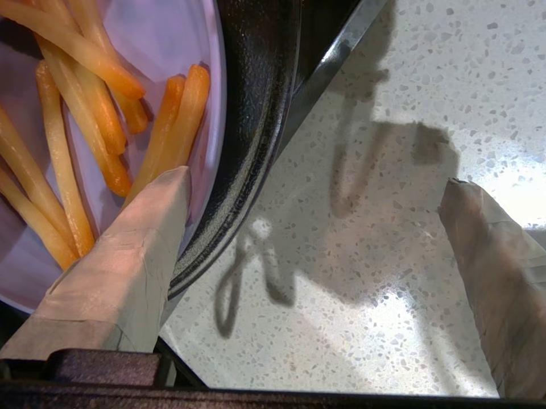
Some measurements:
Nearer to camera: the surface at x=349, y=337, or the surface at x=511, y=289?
surface at x=511, y=289
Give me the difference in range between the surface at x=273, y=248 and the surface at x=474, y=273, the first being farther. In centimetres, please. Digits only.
12.1
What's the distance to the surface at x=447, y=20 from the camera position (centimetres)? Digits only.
16.2
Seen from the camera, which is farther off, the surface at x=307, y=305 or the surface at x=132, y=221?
surface at x=307, y=305
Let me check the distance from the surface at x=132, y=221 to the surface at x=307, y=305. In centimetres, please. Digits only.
14.5
